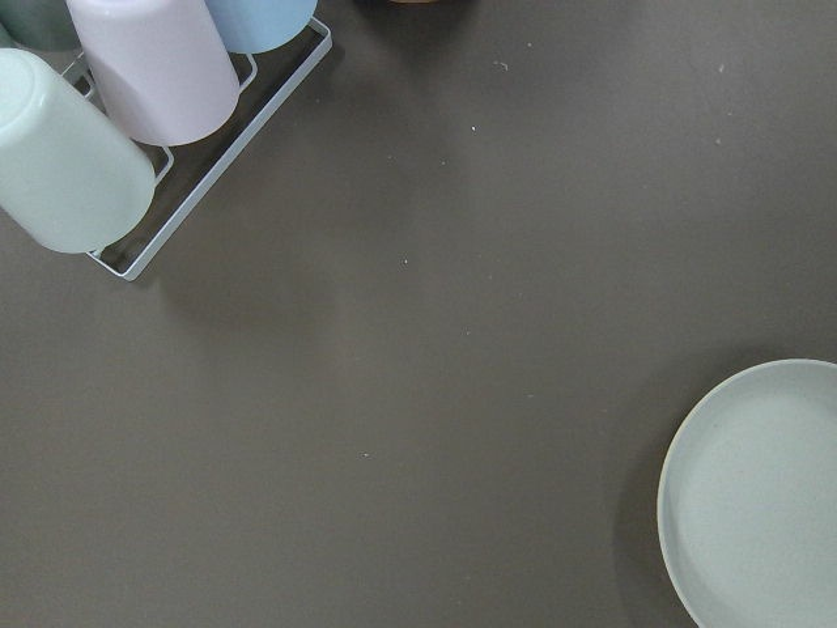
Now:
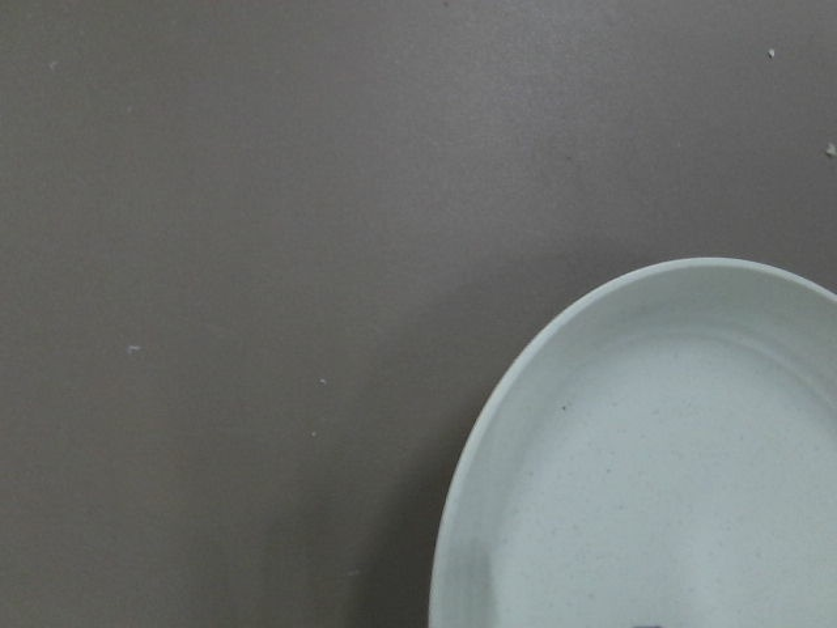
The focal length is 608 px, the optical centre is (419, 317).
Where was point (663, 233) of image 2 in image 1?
[774, 331]
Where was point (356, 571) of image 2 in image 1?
[616, 489]
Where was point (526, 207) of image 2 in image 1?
[696, 321]
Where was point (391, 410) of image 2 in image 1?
[630, 422]
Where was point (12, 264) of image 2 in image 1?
[477, 360]
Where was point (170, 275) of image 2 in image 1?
[535, 362]
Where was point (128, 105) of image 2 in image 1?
[513, 287]
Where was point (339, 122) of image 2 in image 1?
[603, 285]
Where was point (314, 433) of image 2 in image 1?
[597, 431]
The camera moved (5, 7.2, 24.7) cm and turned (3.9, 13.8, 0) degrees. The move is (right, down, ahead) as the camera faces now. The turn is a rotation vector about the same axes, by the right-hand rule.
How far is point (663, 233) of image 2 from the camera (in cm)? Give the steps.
Match in image 1: (774, 331)
Lens distortion: small
Corrected for the turn = (774, 331) rotated by (-3.9, -13.8, 0) degrees = (600, 369)
Disparity in y = 369 - 233 = 136 px
Pixels from centre = 369 - 317 = 52 px
Depth = (focal length * move down - pixels from centre * move ahead) / disparity = (608 * 7.2 - 52 * 24.7) / 136 = (4377.6 - 1284.4) / 136 = 3093.2 / 136 = 22.7 cm
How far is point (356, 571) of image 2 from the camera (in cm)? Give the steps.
Match in image 1: (616, 489)
Lens distortion: small
Corrected for the turn = (616, 489) rotated by (-3.9, -13.8, 0) degrees = (466, 526)
Disparity in x = 466 - 356 = 110 px
Pixels from centre = 466 - 419 = 47 px
Depth = (focal length * move right - pixels from centre * move ahead) / disparity = (608 * 5 - 47 * 24.7) / 110 = (3040 - 1160.9) / 110 = 1879.1 / 110 = 17.1 cm
